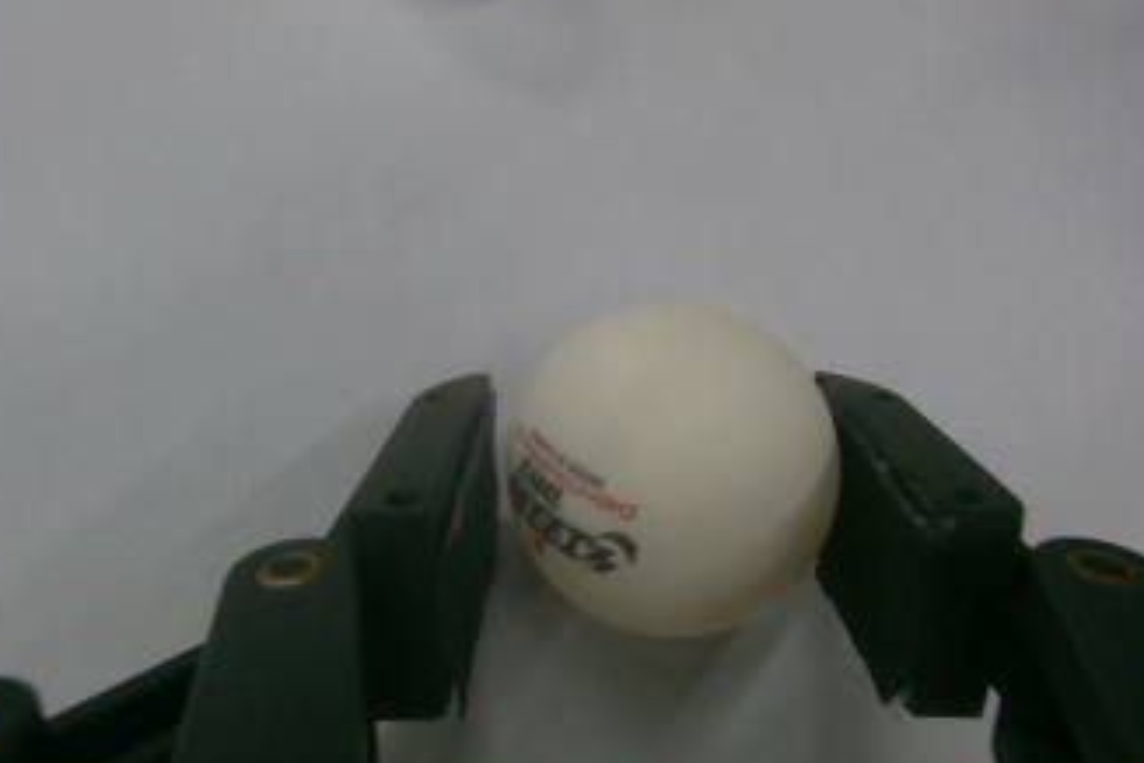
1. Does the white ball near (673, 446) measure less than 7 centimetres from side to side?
yes
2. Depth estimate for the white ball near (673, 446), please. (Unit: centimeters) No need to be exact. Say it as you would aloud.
seven centimetres
